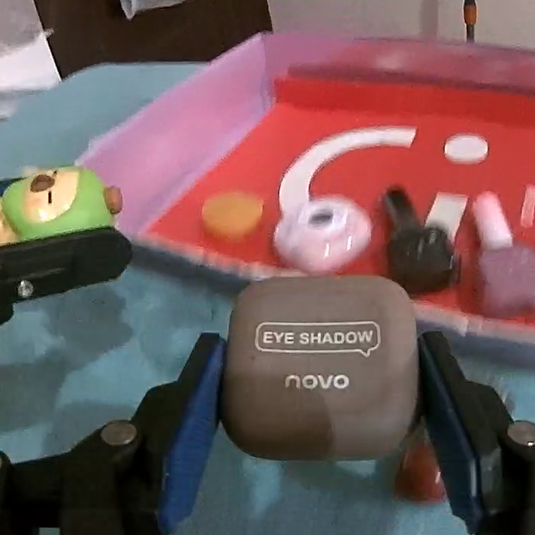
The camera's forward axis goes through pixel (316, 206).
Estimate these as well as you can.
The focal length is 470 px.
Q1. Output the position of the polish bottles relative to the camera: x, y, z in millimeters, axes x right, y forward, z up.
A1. 90, 218, -21

